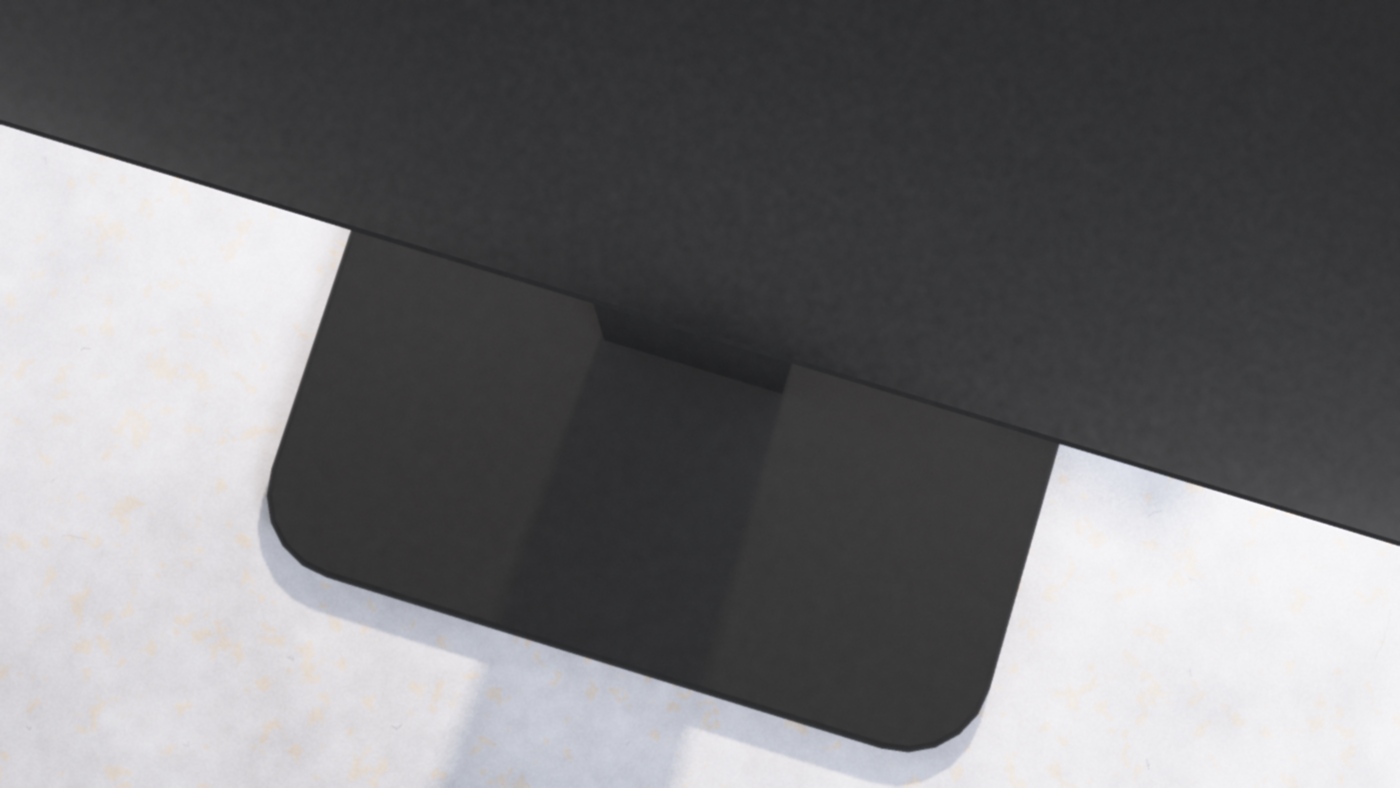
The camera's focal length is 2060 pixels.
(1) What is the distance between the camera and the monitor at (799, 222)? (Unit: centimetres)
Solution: The monitor at (799, 222) is at a depth of 33.5 cm.
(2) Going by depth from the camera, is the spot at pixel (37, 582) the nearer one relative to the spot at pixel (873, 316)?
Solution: no
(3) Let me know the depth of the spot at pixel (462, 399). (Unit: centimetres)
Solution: By my estimate, the spot at pixel (462, 399) is 60.7 cm from the camera.
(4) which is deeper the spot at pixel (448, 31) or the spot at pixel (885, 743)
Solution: Of the spot at pixel (448, 31) and the spot at pixel (885, 743), the one farther from the camera is the spot at pixel (885, 743).
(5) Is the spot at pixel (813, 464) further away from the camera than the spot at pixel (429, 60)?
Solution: yes
